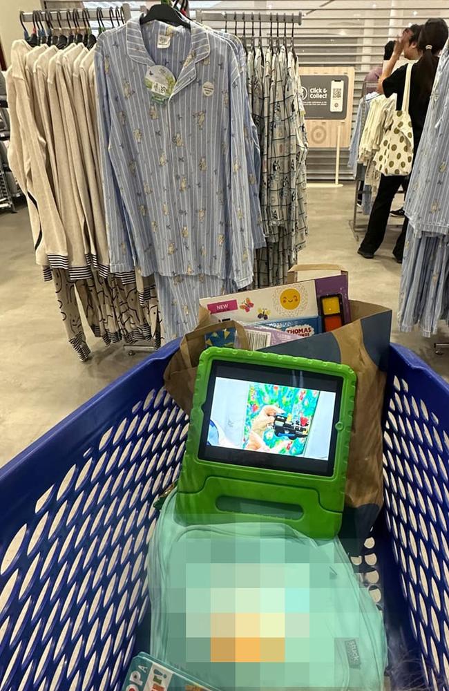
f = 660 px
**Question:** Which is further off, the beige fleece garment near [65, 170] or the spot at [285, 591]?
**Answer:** beige fleece garment near [65, 170]

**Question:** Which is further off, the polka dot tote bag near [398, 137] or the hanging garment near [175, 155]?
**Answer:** polka dot tote bag

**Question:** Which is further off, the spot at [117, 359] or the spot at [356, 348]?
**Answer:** spot at [117, 359]

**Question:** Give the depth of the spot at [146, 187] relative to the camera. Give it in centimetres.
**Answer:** 211

